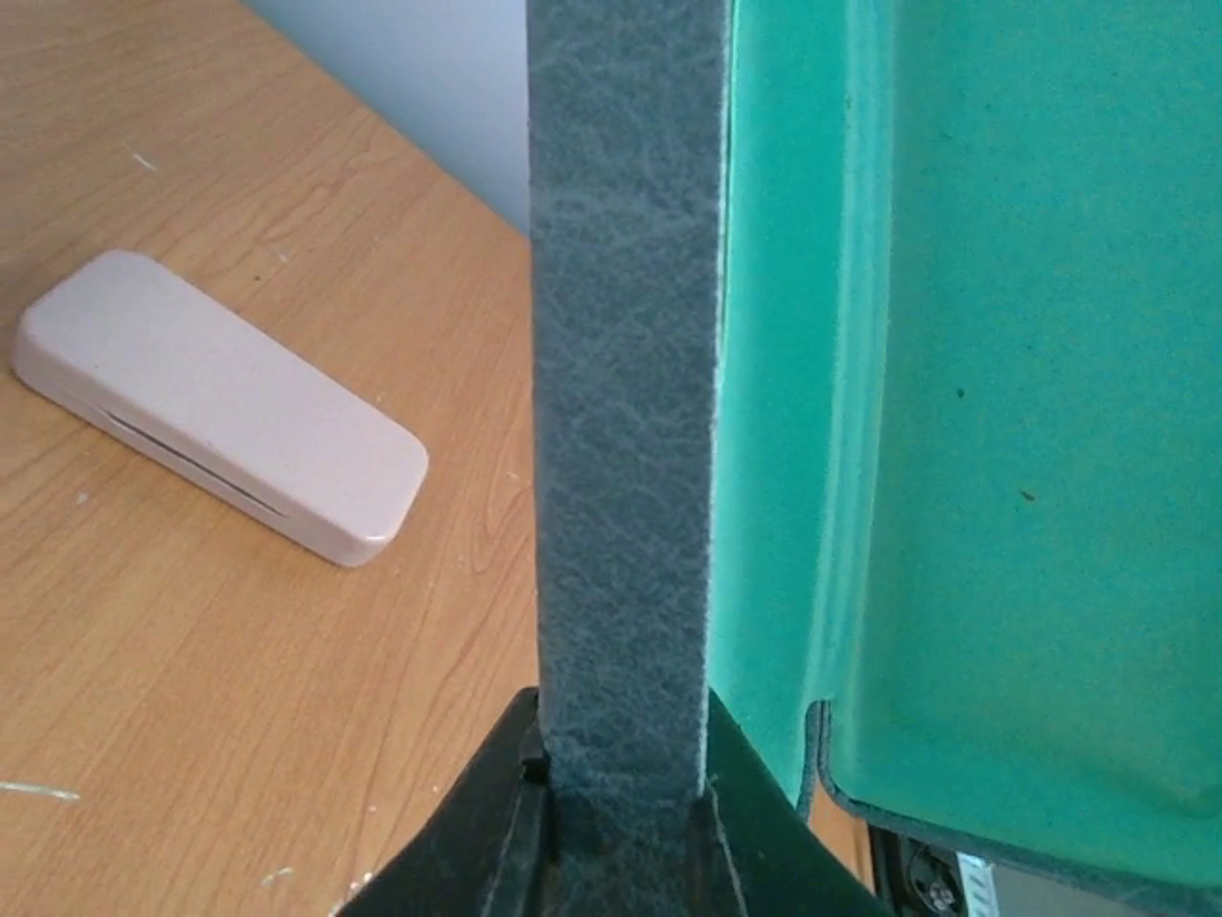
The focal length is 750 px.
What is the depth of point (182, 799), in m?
0.251
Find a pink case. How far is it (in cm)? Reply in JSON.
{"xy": [125, 344], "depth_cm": 29.2}
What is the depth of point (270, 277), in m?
0.404
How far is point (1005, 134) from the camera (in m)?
0.103
